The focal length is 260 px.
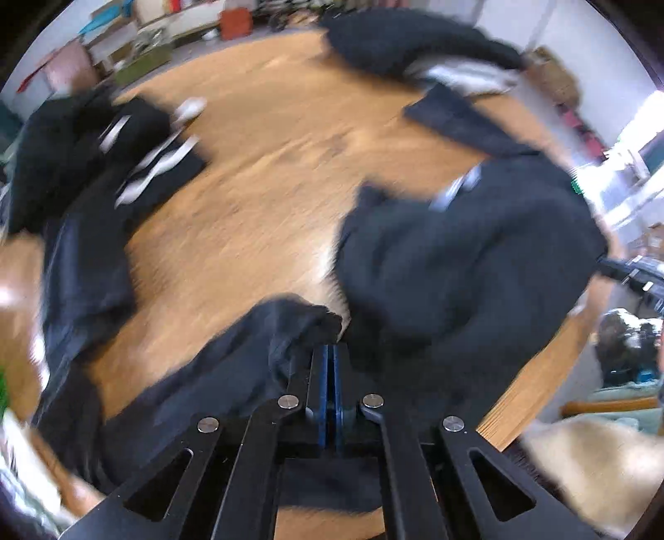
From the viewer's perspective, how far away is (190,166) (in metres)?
0.191

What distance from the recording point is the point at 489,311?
0.152m

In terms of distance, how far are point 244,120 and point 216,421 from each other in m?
0.267

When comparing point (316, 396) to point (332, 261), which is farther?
point (332, 261)

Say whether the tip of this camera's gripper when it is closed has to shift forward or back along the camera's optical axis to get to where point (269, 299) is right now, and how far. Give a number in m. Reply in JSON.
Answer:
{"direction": "forward", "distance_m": 0.034}

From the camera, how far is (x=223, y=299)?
0.543ft

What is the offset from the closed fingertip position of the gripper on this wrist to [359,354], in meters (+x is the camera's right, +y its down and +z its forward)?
(0.019, 0.008, 0.022)

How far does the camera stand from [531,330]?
5.74 inches

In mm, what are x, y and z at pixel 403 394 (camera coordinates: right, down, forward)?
(45, 67, 141)

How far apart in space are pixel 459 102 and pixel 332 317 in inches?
12.32

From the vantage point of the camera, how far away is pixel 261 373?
0.484 feet

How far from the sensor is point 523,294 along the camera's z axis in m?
0.154

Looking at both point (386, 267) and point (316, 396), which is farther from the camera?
point (386, 267)

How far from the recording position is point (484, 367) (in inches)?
5.71

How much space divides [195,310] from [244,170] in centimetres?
12.2

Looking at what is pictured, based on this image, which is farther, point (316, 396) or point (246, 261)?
point (246, 261)

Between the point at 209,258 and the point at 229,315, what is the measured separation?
45 millimetres

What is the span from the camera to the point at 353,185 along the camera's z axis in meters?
0.197

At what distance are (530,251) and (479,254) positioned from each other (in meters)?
0.058

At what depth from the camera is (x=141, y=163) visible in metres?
0.187

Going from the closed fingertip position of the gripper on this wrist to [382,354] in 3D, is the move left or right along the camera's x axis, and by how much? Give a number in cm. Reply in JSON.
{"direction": "right", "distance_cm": 3.2}

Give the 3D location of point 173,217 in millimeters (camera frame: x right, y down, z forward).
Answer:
(-129, -56, 180)

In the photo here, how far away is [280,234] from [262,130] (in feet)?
0.401

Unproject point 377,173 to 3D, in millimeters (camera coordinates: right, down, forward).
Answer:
(41, -94, 202)

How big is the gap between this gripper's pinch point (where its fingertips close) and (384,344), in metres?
0.040
